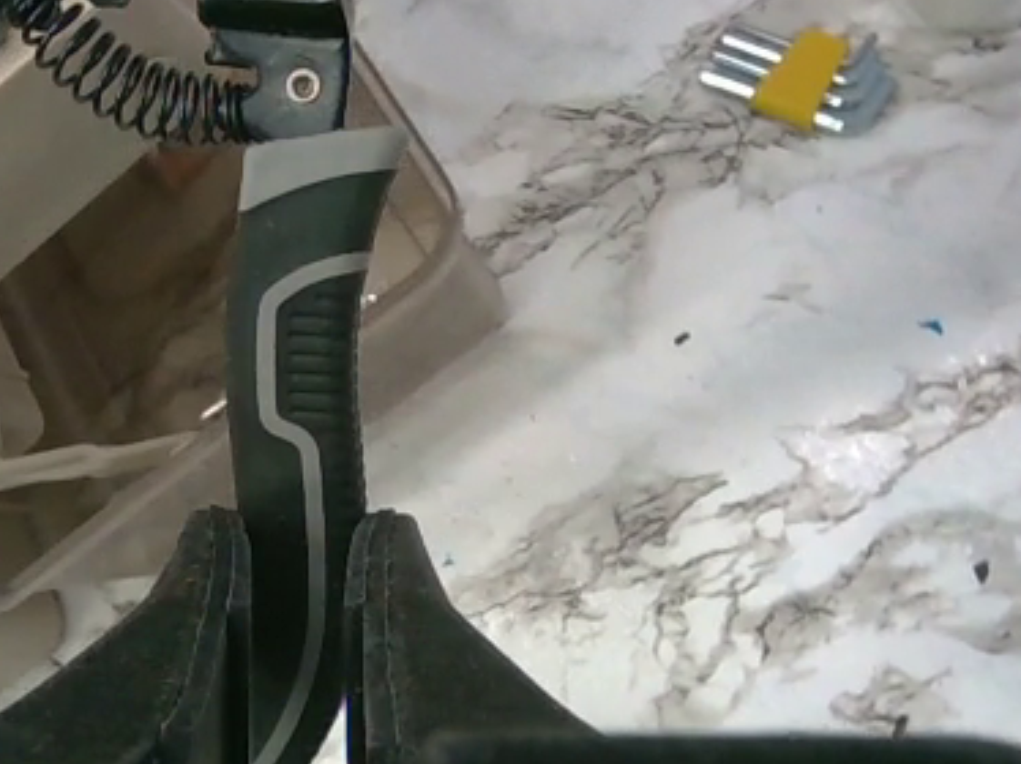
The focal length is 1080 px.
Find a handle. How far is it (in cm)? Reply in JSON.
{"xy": [312, 189], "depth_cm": 13.3}
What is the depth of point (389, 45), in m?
0.445
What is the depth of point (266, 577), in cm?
14.1
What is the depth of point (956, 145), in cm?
35.1
